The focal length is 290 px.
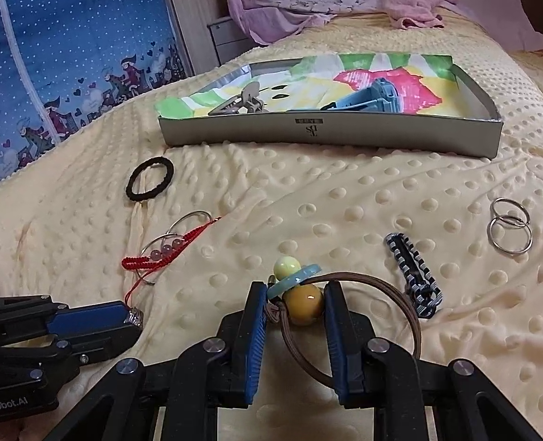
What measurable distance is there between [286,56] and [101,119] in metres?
0.383

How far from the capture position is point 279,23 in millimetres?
1152

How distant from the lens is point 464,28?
705mm

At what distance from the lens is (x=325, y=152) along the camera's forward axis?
0.232 m

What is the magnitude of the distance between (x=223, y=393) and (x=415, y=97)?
14.42 inches

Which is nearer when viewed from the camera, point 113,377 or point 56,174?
point 113,377

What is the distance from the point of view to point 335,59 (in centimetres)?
39.5

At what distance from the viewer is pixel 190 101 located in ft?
1.141

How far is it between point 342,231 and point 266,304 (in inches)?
2.69

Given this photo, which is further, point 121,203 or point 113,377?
point 121,203

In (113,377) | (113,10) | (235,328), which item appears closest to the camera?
(113,377)

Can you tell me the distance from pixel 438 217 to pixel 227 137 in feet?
0.657

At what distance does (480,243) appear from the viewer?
0.128 metres

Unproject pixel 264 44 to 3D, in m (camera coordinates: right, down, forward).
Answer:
(-0.049, -0.860, 1.227)

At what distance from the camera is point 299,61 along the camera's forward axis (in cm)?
42.0

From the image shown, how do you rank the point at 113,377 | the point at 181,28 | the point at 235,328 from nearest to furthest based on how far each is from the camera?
the point at 113,377 < the point at 235,328 < the point at 181,28

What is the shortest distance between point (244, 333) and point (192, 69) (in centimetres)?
155.2

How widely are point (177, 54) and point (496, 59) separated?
4.196 ft

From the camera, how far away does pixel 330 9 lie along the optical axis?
3.371 ft

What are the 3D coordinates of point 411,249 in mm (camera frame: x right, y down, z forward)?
(73, 15, 138)

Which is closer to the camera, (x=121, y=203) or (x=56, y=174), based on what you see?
(x=121, y=203)

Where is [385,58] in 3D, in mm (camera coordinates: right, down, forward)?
(169, -246, 363)

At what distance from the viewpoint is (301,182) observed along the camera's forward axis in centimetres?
20.4
